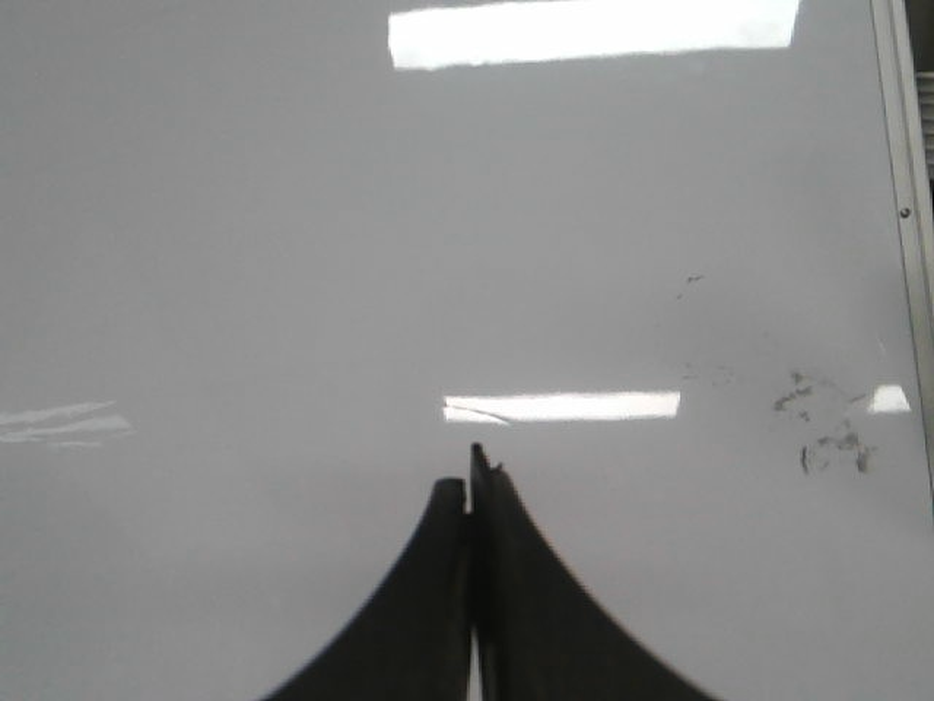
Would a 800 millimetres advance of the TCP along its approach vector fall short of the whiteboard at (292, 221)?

No

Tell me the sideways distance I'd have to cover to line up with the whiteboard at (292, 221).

Left by 103 millimetres

